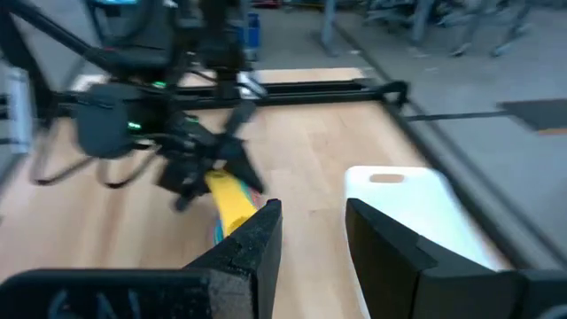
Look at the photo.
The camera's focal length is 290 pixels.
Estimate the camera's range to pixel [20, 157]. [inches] approx. 19.2 in
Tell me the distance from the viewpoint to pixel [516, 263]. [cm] approx. 38.0 cm
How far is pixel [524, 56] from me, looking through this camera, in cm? approx. 334.6 cm
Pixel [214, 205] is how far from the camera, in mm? approx. 441 mm
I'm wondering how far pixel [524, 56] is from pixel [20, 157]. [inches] approx. 177.6 in
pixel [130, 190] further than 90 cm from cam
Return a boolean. false
